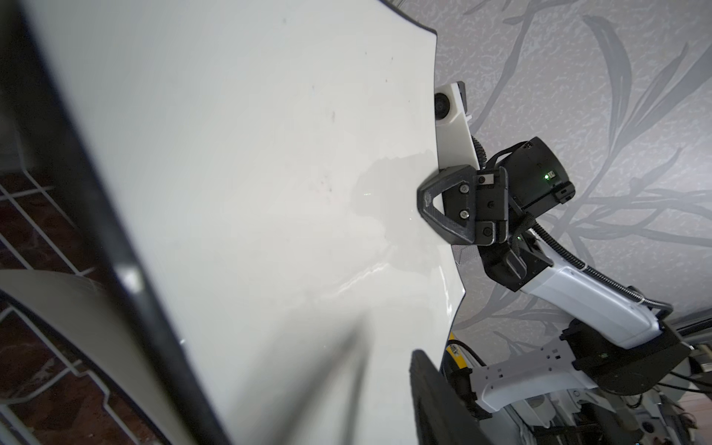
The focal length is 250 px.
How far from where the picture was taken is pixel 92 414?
26.2cm

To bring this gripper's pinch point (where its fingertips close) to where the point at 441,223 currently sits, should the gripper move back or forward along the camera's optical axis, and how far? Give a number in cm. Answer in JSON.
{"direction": "forward", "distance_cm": 9.7}

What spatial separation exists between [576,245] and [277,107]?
846mm

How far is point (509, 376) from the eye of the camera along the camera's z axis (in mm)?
460

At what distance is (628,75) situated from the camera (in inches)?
20.84

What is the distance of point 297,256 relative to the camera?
6.6cm

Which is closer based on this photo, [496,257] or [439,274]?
[439,274]

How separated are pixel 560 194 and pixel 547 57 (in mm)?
497

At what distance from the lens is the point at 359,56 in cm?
8.6

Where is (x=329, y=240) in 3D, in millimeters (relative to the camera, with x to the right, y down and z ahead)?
(-8, 6, 77)

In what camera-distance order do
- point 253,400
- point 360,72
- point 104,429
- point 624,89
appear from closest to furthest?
point 253,400 < point 360,72 < point 104,429 < point 624,89

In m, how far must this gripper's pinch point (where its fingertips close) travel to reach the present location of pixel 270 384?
0.03

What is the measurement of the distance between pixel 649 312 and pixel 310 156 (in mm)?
483

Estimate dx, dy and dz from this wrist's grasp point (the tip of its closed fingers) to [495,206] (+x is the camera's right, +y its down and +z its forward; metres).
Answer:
(0.128, -0.064, 0.132)

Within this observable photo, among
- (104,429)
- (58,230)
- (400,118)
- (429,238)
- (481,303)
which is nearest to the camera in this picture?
(400,118)

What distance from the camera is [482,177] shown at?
0.770 feet

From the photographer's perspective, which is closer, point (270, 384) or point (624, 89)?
point (270, 384)

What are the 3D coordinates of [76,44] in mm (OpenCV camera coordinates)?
(-41, -24, 37)

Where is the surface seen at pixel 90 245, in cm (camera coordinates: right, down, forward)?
(-3.9, 0.3, 3.6)

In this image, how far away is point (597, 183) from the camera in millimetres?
600

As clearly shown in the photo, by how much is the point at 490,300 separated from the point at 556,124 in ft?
1.61

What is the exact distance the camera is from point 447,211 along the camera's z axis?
0.22 meters

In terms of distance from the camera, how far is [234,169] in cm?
5.0

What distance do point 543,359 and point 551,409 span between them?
756 mm

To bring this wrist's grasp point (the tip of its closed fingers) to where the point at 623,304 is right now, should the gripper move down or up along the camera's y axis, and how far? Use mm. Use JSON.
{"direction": "down", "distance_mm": 46}

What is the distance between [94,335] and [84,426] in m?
0.22

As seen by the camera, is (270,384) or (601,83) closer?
(270,384)
